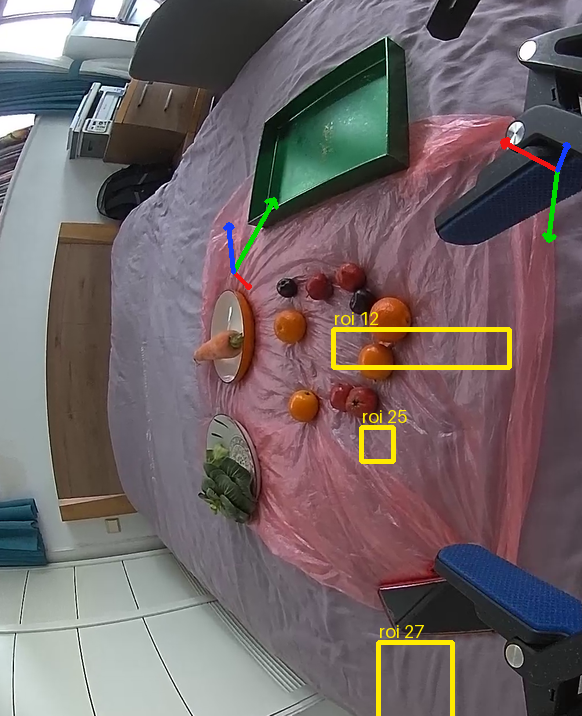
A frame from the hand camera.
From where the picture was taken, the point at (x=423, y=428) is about 31.2 centimetres away.
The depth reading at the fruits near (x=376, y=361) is 35.4 centimetres.
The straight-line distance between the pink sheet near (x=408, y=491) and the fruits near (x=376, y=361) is 13.6 centimetres.
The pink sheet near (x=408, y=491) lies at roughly 32.1 centimetres from the camera.
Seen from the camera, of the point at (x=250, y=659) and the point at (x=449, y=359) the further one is the point at (x=250, y=659).
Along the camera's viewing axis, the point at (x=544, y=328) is 21.9 centimetres out.
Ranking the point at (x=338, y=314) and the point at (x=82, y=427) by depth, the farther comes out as the point at (x=82, y=427).
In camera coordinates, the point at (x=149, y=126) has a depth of 149.1 centimetres.
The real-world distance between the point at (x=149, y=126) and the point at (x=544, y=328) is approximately 200.2 centimetres.
